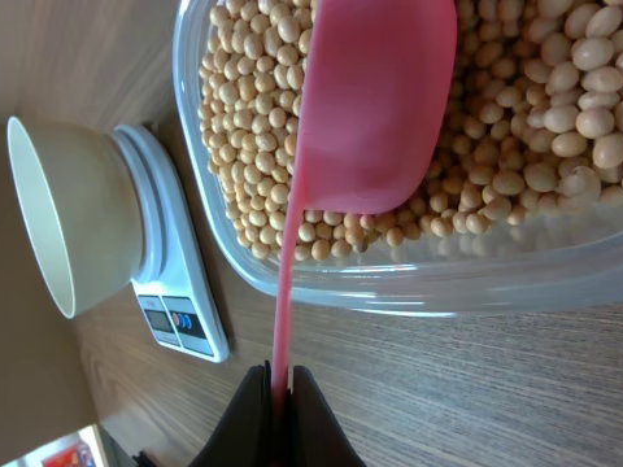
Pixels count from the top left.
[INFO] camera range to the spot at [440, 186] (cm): 12
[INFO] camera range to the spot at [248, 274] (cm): 16
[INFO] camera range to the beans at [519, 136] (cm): 11
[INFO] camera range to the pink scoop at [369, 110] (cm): 10
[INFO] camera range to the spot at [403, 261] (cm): 12
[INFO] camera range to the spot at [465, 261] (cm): 10
